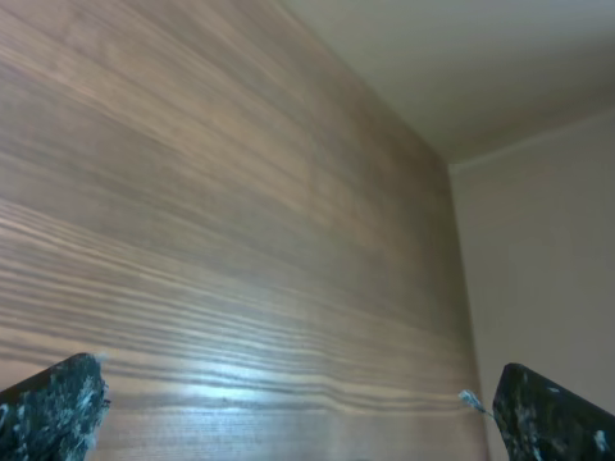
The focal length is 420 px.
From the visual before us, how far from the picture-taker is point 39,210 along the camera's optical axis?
34.0 centimetres

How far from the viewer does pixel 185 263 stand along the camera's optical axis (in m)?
0.435

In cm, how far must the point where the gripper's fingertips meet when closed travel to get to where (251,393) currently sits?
39.4

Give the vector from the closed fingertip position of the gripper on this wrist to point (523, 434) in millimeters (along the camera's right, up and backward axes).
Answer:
(46, -8, 10)

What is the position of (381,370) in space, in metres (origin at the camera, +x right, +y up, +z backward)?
(0.116, -0.222, -0.655)

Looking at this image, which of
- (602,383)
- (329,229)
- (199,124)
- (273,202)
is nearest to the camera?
(199,124)

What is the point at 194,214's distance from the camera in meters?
0.460

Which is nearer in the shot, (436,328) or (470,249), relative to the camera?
(436,328)

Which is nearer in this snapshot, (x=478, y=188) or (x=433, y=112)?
(x=433, y=112)

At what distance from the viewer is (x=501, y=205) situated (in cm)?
102.6

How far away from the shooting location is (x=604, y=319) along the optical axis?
0.825 meters

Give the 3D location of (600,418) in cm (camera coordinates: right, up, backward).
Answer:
(4.7, -3.0, -6.6)

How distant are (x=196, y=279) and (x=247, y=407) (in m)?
0.149

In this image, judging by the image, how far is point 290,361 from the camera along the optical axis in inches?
20.18

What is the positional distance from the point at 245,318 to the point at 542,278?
74.0cm

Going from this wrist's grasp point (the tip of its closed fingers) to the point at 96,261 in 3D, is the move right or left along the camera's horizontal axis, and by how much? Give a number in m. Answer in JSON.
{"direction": "left", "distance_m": 0.185}

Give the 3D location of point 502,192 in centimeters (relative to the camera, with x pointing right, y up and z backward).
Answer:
(48.6, 9.4, -103.4)

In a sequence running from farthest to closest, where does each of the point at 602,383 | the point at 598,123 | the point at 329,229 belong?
the point at 598,123, the point at 602,383, the point at 329,229

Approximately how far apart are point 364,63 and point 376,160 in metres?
0.201

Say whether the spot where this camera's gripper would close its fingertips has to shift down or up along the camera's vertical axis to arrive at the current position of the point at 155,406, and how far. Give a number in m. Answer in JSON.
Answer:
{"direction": "down", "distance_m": 0.125}

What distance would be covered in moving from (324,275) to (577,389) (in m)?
0.605

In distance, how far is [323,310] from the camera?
0.587 meters

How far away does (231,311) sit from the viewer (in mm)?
464

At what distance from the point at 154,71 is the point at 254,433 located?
41.8cm

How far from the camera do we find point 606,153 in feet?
2.993

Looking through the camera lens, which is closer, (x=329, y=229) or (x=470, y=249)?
(x=329, y=229)

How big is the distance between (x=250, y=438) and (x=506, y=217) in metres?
0.831
